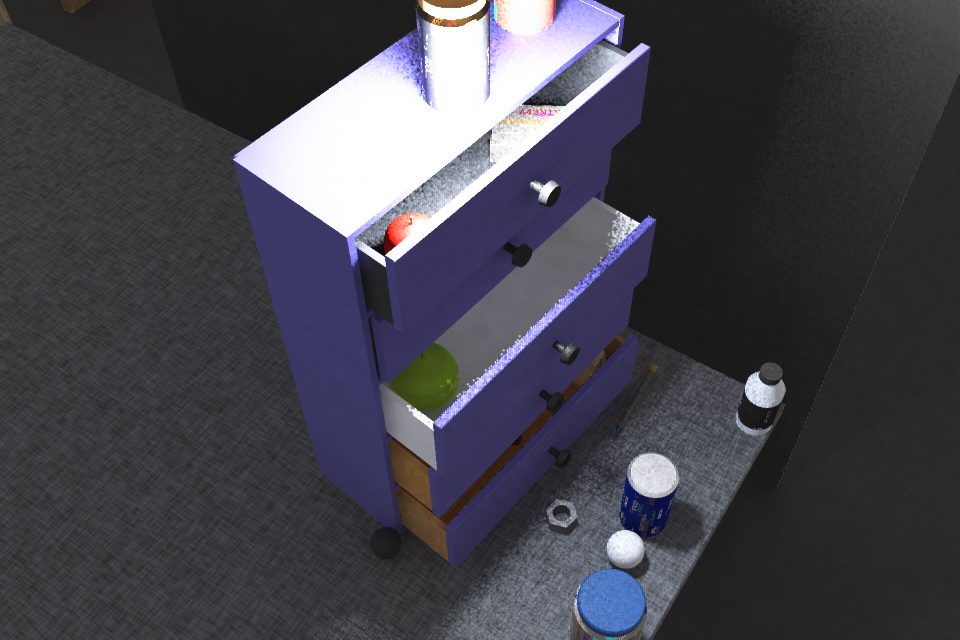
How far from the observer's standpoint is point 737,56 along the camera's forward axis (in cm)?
160.9

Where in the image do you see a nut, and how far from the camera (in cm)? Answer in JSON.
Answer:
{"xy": [564, 508], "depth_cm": 142.7}

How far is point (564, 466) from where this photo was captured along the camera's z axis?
1.42 metres

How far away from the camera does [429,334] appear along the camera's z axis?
44.82 inches

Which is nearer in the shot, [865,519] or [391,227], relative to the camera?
[391,227]

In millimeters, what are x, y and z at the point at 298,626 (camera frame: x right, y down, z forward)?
(-234, 396, 1343)

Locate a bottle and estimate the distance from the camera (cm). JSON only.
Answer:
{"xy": [761, 400], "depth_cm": 143.8}

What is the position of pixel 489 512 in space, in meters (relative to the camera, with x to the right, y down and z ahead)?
(0.012, 0.252, 1.364)

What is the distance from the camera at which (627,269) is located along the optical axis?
1.30 meters

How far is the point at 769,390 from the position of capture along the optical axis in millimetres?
1430

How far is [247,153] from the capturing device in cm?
100.3

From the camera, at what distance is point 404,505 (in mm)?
1362

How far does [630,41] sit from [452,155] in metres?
0.82

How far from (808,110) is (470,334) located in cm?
68.6

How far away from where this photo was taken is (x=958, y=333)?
263.7 centimetres

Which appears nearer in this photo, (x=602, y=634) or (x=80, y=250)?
(x=602, y=634)

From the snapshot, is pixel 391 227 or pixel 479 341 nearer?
pixel 391 227

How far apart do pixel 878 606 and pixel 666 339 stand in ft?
2.37

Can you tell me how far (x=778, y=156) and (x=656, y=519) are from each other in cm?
67.5
